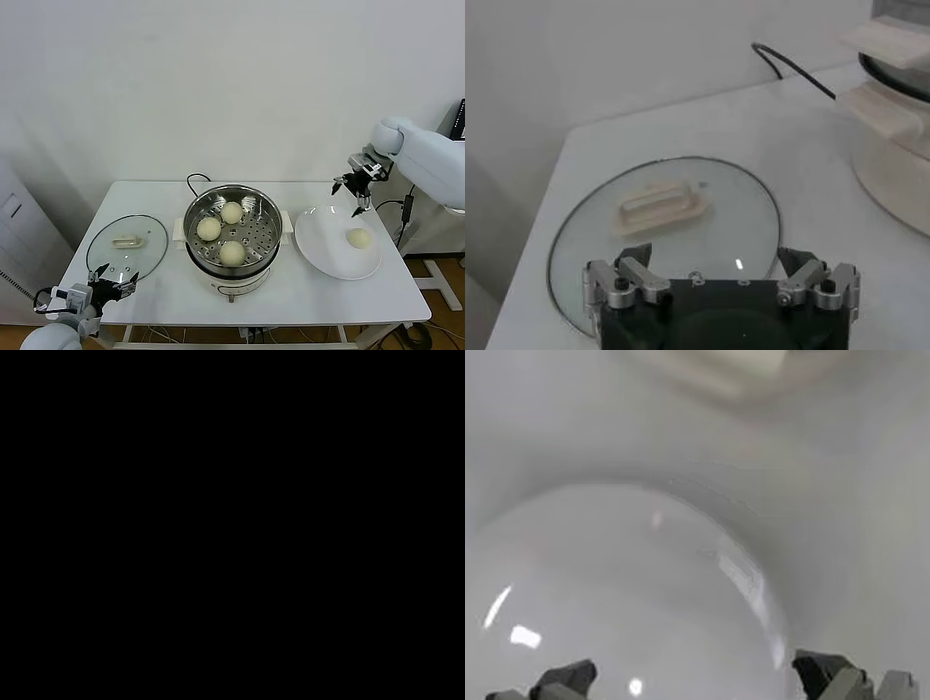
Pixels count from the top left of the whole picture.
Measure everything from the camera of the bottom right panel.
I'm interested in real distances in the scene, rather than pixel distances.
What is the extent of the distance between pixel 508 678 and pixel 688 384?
30.8 cm

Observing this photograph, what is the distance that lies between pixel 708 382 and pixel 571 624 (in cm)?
23.4

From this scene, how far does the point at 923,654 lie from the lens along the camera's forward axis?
0.50 m

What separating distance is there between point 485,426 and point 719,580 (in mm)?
247

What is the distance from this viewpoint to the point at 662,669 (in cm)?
43.4

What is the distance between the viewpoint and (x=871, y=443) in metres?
0.50

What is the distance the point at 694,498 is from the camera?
459 millimetres

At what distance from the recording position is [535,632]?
0.41 metres

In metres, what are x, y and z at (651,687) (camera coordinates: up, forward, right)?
(-0.146, 0.431, -0.042)

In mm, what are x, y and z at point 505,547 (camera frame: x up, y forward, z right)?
(-19, 401, -161)

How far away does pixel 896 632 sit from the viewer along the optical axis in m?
0.49

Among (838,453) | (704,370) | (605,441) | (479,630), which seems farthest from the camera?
(838,453)

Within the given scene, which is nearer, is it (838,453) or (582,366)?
(582,366)

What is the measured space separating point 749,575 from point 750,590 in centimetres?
1.4

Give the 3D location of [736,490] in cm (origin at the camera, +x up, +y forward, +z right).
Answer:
(3.2, 46.8, 3.5)

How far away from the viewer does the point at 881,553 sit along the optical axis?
49.5cm

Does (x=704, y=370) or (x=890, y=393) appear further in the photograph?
(x=890, y=393)

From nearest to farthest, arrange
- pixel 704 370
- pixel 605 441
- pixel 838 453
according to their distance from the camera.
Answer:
pixel 704 370, pixel 605 441, pixel 838 453

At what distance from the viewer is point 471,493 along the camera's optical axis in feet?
1.36

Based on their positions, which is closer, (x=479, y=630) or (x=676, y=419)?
(x=479, y=630)

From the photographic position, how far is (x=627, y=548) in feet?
1.41

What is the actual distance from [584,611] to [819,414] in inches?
11.48

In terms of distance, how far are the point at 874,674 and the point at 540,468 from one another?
1.225ft
